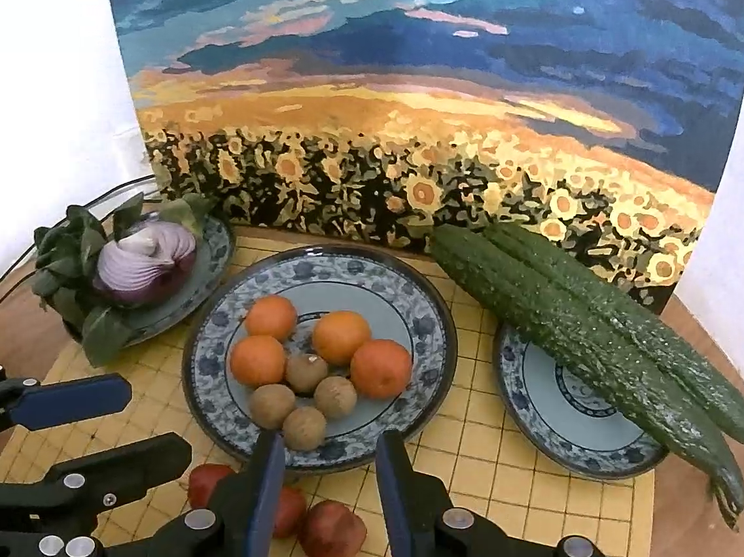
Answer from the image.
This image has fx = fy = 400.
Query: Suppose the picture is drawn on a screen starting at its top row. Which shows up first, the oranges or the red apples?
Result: The oranges
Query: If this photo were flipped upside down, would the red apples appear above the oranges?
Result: Yes
